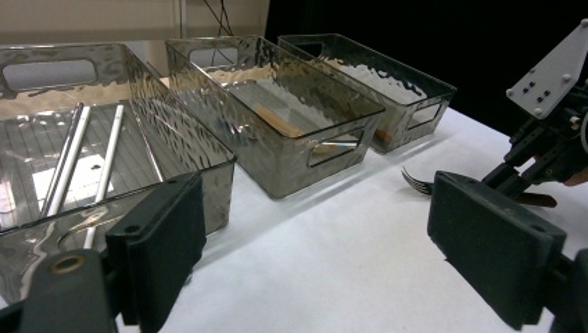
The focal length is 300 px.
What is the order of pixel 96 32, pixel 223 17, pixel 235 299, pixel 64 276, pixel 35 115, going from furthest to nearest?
pixel 223 17 → pixel 96 32 → pixel 35 115 → pixel 235 299 → pixel 64 276

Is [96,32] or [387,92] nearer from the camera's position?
[387,92]

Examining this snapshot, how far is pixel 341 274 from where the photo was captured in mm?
254

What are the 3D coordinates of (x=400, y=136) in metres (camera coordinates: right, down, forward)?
(0.145, -0.041, 0.410)

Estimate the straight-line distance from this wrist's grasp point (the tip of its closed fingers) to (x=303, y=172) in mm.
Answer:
191

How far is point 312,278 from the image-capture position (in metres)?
0.246

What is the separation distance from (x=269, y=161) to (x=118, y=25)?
1.027 meters

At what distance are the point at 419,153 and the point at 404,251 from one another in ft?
0.638

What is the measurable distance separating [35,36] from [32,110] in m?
0.775

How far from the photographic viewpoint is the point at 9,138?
30.7cm

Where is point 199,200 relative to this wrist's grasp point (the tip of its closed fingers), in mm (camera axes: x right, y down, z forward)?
(-39, 3, -21)

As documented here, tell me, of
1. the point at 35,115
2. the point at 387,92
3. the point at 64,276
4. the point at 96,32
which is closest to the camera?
the point at 64,276

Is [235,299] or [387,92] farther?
[387,92]

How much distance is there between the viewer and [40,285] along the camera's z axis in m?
0.053

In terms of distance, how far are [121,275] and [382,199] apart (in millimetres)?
308

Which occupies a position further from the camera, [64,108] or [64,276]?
[64,108]

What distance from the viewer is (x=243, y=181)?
1.061 feet

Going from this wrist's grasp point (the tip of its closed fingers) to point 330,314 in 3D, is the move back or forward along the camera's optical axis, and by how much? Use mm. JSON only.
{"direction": "forward", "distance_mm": 112}

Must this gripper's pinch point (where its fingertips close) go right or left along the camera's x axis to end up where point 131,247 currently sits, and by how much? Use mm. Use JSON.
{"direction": "left", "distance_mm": 43}

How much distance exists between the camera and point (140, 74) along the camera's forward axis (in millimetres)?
339

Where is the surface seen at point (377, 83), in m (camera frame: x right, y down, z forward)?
(0.154, -0.153, 0.553)

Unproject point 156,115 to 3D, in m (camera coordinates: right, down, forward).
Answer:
(-0.156, -0.058, 0.339)

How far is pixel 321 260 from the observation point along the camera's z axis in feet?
0.858

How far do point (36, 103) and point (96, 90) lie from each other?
6.1cm

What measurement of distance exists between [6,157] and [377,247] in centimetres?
36.4

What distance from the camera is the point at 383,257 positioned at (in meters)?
0.275

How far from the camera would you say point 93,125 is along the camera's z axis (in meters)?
0.347
